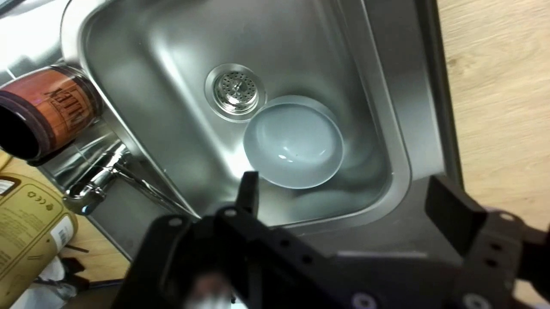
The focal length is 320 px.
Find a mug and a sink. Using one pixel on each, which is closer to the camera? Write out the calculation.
Mug: pixel (64, 102), depth ≈ 39.7 cm
Sink: pixel (292, 47), depth ≈ 49.7 cm
Comparison: 39.7 < 49.7
Closer to the camera: mug
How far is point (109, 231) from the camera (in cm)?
55.2
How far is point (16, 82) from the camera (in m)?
0.390
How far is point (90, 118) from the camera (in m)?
0.437
